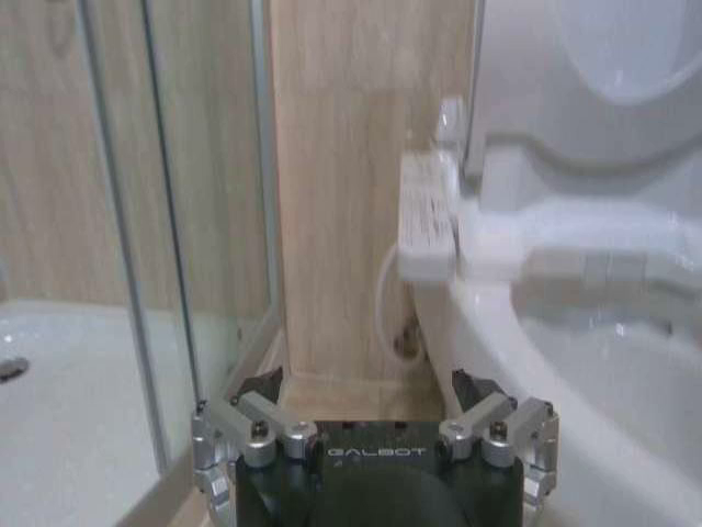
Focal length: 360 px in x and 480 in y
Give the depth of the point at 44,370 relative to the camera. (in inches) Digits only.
35.4
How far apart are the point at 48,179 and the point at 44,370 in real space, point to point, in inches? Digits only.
15.2
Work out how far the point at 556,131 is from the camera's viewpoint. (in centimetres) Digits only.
47.2
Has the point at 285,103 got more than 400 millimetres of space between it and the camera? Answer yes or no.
yes
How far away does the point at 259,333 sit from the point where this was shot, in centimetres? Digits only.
84.4
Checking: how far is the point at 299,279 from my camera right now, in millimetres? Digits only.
972
